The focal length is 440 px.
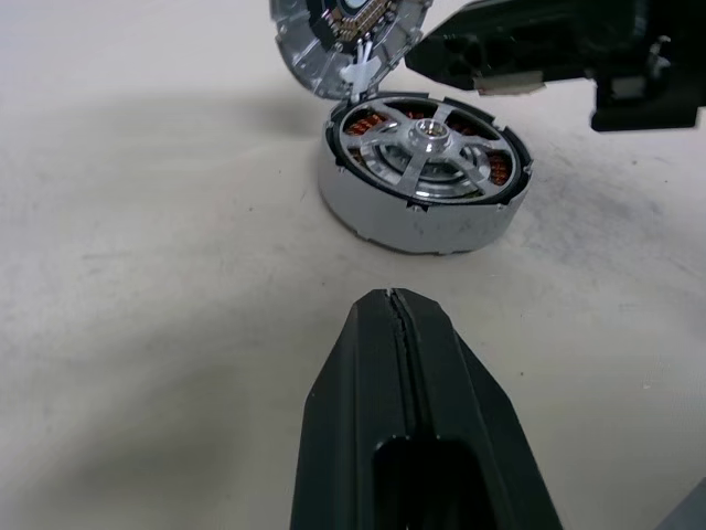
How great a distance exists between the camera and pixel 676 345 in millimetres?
162

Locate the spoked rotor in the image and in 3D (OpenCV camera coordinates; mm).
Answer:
(425,138), at (32, -56, 193)

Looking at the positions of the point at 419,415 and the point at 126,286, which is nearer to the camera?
the point at 419,415

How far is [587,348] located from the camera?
6.15 inches

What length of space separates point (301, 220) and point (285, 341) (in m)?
0.060

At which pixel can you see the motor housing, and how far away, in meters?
[408,221], 0.164 meters

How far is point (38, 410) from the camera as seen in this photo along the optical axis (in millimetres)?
119

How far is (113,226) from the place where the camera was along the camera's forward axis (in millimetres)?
168

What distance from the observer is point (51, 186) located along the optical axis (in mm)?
178

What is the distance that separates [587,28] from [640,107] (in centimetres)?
2.9

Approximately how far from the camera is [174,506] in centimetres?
10.7

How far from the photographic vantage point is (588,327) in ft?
0.533

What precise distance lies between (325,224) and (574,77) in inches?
4.12

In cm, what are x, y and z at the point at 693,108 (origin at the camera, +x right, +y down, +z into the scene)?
(9.9, -4.6, 12.5)

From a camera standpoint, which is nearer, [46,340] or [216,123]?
[46,340]

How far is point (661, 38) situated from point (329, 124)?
0.118m

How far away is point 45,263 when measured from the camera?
0.152 m

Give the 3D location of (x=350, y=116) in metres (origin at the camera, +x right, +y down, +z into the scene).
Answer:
(-0.001, -0.067, 0.197)
